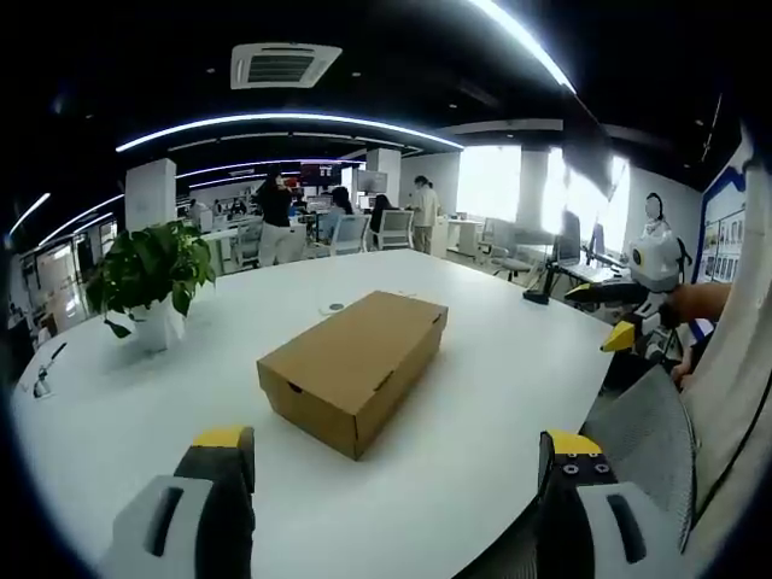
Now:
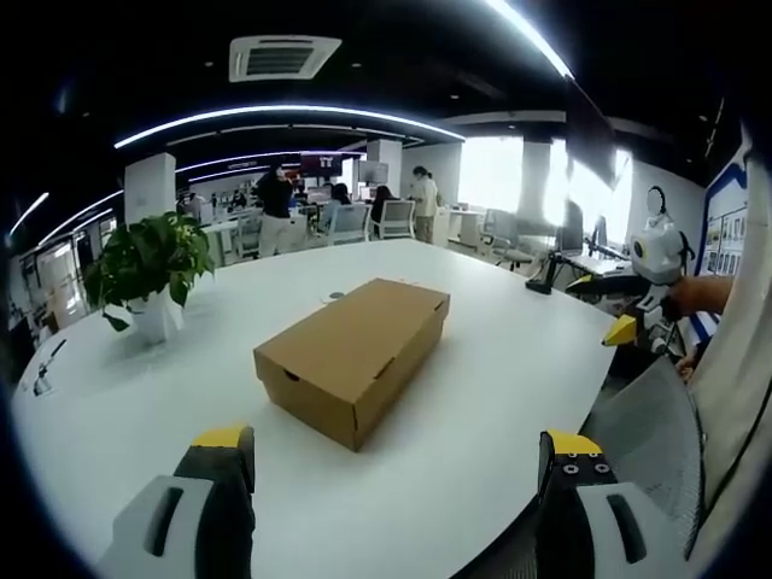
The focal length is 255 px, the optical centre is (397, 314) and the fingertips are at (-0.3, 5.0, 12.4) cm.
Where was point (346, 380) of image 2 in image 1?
[347, 392]
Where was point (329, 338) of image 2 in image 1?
[331, 351]
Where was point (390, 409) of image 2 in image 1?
[390, 419]
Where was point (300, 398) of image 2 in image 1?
[303, 409]
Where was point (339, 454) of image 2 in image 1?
[340, 462]
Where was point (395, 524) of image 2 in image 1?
[395, 528]
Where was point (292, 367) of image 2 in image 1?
[295, 379]
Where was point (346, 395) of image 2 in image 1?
[348, 406]
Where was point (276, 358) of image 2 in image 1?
[280, 370]
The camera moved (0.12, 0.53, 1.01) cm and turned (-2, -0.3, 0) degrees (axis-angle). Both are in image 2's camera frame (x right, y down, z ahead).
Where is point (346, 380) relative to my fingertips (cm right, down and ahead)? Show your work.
Same point in image 1: (347, 392)
Lens distortion: small
Without the rotation = (347, 392) rotated by (2, 0.3, 0) degrees = (349, 382)
Disparity in x = 349 − 346 = 3 px, too small to triangulate
Estimated depth ≈ 24.4 cm
Right of the camera ≈ -5.1 cm
Down from the camera ≈ 6.6 cm
From the fingertips = (right, down, depth) − fingertips = (-5.1, 6.6, 24.4) − (-0.3, 5.0, 12.4) = (-4.8, 1.6, 12.0) cm
If I closed now, would that point be between the fingertips? no
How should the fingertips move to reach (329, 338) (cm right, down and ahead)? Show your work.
Same point in image 1: (331, 351)
Lens distortion: small
Without the rotation = (331, 351) rotated by (2, 0.3, 0) degrees = (333, 342)
Disparity in x = 333 − 329 = 4 px, too small to triangulate
Estimated depth ≈ 31.1 cm
Right of the camera ≈ -8.5 cm
Down from the camera ≈ 3.0 cm
From the fingertips = (right, down, depth) − fingertips = (-8.5, 3.0, 31.1) − (-0.3, 5.0, 12.4) = (-8.2, -2.0, 18.7) cm
If I closed now, would that point be between the fingertips? no
